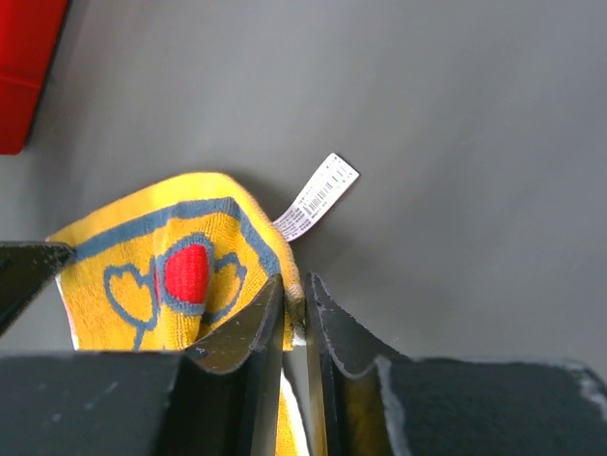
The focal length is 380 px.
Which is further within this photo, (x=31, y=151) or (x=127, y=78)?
(x=31, y=151)

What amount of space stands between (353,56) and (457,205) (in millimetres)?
76

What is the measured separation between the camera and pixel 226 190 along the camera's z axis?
0.608 feet

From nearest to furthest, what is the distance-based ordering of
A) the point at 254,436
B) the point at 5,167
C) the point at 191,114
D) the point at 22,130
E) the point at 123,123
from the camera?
the point at 254,436 → the point at 191,114 → the point at 123,123 → the point at 22,130 → the point at 5,167

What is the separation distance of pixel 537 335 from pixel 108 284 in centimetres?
23.2

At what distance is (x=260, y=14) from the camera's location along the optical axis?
17.8cm

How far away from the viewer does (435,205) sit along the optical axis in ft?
0.49

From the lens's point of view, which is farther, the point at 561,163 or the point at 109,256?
the point at 109,256

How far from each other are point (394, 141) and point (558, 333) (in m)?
0.09

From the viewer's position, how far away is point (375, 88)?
6.19 inches

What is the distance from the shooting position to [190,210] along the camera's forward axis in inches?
7.78

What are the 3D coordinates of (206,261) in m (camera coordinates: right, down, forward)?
(-0.049, 0.017, 0.192)

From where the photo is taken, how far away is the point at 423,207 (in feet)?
0.50

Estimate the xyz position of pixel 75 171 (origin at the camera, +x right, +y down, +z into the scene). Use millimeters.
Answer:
(-150, -37, 246)

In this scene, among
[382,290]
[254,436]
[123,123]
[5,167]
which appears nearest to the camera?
[254,436]

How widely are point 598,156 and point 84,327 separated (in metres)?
0.29

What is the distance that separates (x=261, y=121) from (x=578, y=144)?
0.13 metres

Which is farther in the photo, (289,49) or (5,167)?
(5,167)

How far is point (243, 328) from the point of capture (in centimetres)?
9.0

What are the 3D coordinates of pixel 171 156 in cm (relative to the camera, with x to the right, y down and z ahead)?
(-7.3, -3.9, 20.9)

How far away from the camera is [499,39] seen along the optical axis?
0.447ft

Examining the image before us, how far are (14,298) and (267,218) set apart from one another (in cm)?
15.9

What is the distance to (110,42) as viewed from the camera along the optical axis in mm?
224
